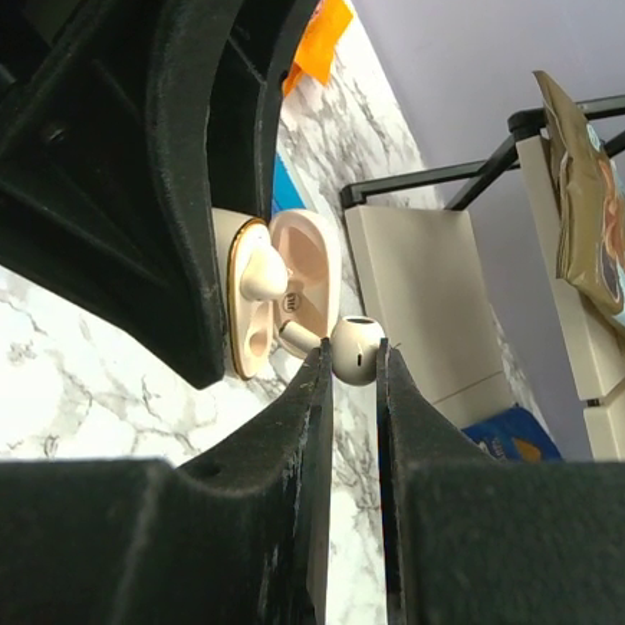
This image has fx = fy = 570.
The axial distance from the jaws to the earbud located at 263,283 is 1.8cm.
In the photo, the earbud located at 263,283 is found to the left of the gripper.
